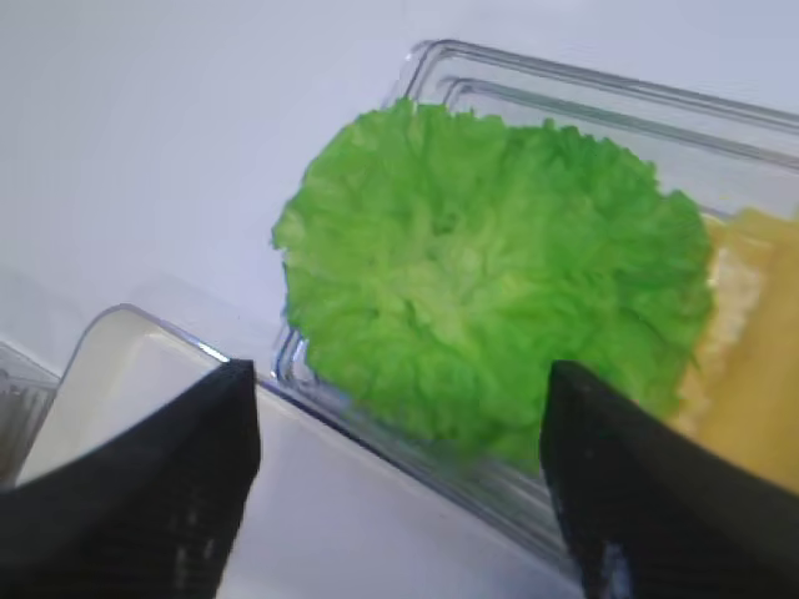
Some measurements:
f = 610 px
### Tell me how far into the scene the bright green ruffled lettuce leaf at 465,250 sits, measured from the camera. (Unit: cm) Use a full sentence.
Measured from the camera, the bright green ruffled lettuce leaf at 465,250 is 21.8 cm away.

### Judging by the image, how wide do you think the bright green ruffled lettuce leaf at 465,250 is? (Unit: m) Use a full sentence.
The real-world width of the bright green ruffled lettuce leaf at 465,250 is close to 0.138 m.

